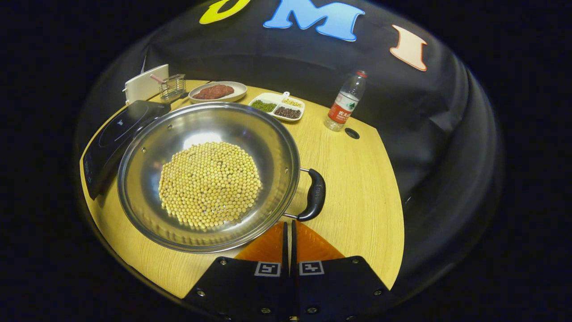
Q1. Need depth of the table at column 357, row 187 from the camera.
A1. 26.8 cm

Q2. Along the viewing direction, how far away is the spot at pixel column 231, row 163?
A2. 21.0 cm

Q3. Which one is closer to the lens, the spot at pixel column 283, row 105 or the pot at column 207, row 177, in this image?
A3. the pot at column 207, row 177

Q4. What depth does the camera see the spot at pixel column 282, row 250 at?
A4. 8.8 cm

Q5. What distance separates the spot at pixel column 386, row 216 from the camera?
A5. 23.0 cm

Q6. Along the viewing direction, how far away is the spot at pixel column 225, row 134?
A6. 23.3 cm

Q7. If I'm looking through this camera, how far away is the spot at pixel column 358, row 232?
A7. 19.8 cm

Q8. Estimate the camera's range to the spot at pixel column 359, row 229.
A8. 20.2 cm

